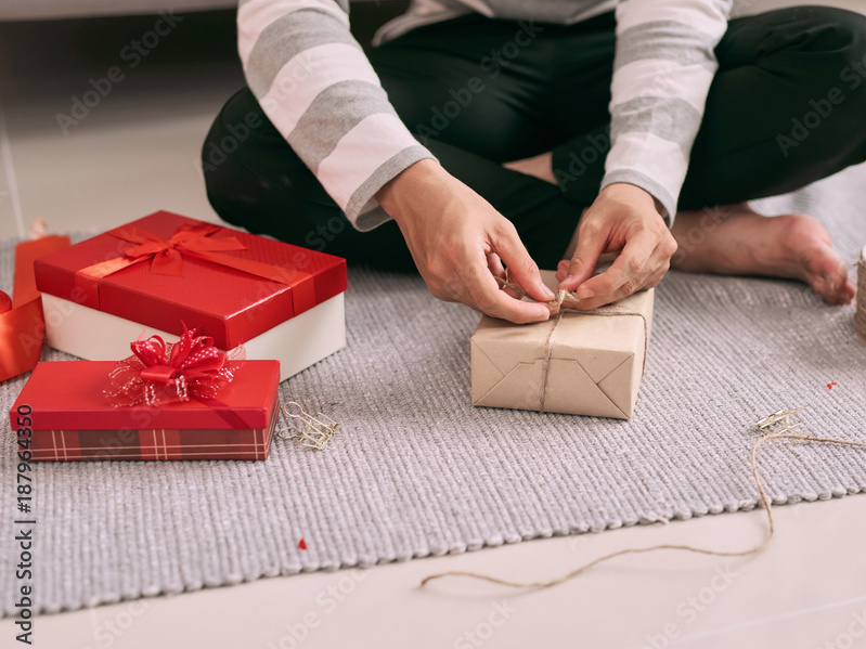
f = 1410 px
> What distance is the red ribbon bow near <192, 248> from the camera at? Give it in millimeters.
The distance from the camera to the red ribbon bow near <192, 248> is 1444 millimeters.
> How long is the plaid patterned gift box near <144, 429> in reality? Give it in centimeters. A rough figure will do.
The estimate for the length of the plaid patterned gift box near <144, 429> is 24 centimeters.
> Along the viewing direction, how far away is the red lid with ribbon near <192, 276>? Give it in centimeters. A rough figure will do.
The red lid with ribbon near <192, 276> is at a depth of 141 centimeters.
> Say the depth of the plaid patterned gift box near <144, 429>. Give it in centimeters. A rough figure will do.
From the viewpoint of this photo, the plaid patterned gift box near <144, 429> is 128 centimeters away.
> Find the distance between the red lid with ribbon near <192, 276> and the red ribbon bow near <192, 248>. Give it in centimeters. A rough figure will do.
The distance from the red lid with ribbon near <192, 276> to the red ribbon bow near <192, 248> is 4 centimeters.
